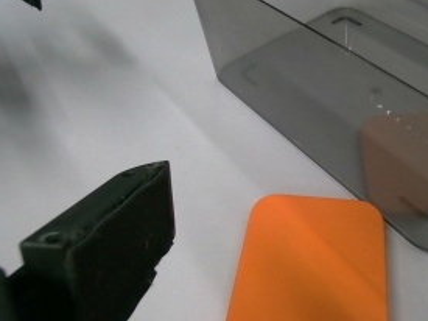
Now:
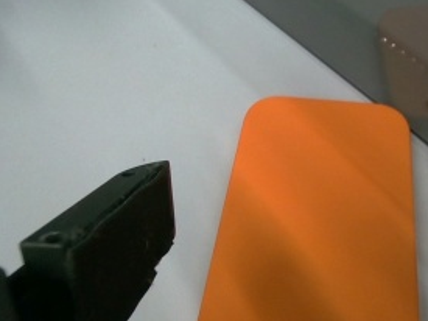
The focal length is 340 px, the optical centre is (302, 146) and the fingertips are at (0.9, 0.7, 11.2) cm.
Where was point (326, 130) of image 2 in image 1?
[316, 223]
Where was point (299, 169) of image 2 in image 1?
[295, 257]
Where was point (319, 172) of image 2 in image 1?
[311, 259]
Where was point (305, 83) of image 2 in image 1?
[301, 182]
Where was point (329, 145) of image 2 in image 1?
[319, 237]
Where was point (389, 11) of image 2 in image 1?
[370, 118]
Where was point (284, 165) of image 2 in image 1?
[282, 254]
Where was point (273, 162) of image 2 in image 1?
[273, 251]
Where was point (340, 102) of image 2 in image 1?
[328, 198]
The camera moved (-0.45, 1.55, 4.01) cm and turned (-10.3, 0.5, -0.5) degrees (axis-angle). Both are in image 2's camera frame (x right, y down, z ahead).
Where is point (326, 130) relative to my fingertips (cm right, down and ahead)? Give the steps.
Match in image 1: (316, 223)
Lens distortion: small
Corrected for the turn = (316, 223) rotated by (10.3, -0.5, 0.5) degrees = (312, 161)
Disparity in y = 161 - 130 = 31 px
Pixels from centre = 161 - 146 = 15 px
Depth = (focal length * move down - pixels from centre * move ahead) / disparity = (340 * 1.55 - 15 * 4.01) / 31 = (527 - 60.15) / 31 = 466.85 / 31 = 15.1 cm
Right of the camera = (x - centre x) * depth / focal length = (326 - 302) * 15.1 / 340 = 1.1 cm
Down from the camera = (y - centre y) * depth / focal length = (130 - 146) * 15.1 / 340 = -0.7 cm
From the fingertips = (right, down, depth) - fingertips = (1.1, -0.7, 15.1) - (0.9, 0.7, 11.2) = (0.2, -1.4, 3.9) cm
Is that point where the fingertips would close? no
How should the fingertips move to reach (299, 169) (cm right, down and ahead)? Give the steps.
Match in image 1: (295, 257)
Lens distortion: small
Corrected for the turn = (295, 257) rotated by (10.3, -0.5, 0.5) degrees = (292, 192)
Disparity in y = 192 - 169 = 23 px
Pixels from centre = 192 - 146 = 46 px
Depth = (focal length * move down - pixels from centre * move ahead) / disparity = (340 * 1.55 - 46 * 4.01) / 23 = (527 - 184.46) / 23 = 342.54 / 23 = 14.9 cm
Right of the camera = (x - centre x) * depth / focal length = (299 - 302) * 14.9 / 340 = -0.1 cm
Down from the camera = (y - centre y) * depth / focal length = (169 - 146) * 14.9 / 340 = 1.0 cm
From the fingertips = (right, down, depth) - fingertips = (-0.1, 1.0, 14.9) - (0.9, 0.7, 11.2) = (-1.0, 0.3, 3.7) cm
Is that point where the fingertips would close? no
